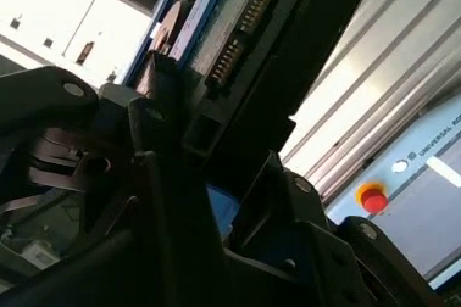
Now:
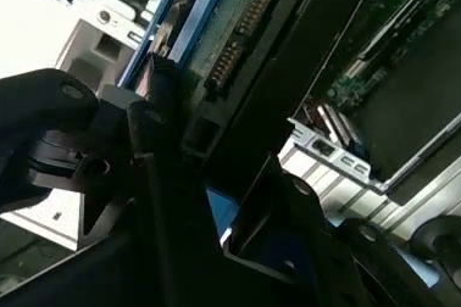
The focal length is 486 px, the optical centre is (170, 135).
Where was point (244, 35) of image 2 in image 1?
moved
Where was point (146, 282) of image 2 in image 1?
on the gripper
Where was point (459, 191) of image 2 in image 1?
out of view
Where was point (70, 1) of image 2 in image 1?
out of view
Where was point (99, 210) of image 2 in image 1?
on the gripper
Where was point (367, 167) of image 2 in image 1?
out of view
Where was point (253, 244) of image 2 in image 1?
on the gripper
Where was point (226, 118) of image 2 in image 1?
moved
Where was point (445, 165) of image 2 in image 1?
out of view
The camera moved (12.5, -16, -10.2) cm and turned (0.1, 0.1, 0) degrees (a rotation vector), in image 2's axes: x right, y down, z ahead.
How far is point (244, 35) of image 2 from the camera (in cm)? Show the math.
In image 1: it moved, so can't triangulate
Depth by eye ≈ 11.9 cm
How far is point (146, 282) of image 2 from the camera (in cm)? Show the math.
In image 1: it moves with the camera, so can't triangulate
Depth by eye ≈ 7.5 cm
